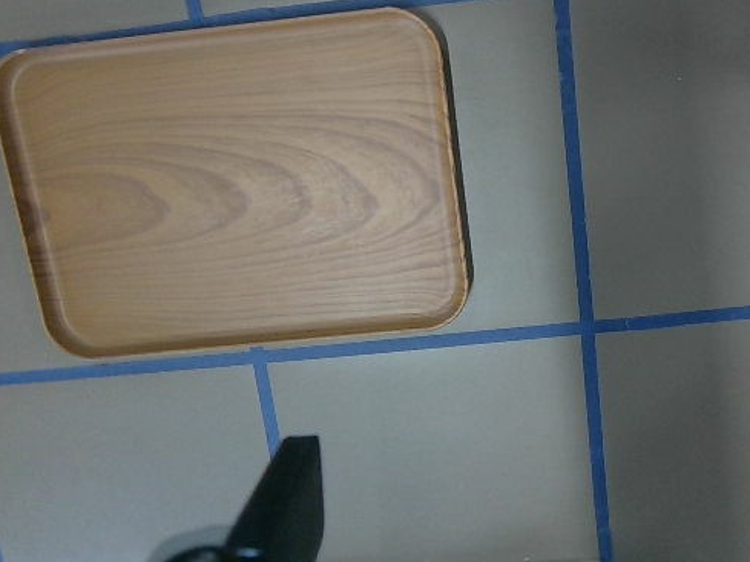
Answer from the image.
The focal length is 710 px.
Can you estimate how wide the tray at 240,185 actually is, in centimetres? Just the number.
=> 22.1
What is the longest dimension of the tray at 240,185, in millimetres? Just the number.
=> 311
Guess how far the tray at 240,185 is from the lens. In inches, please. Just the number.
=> 19.4
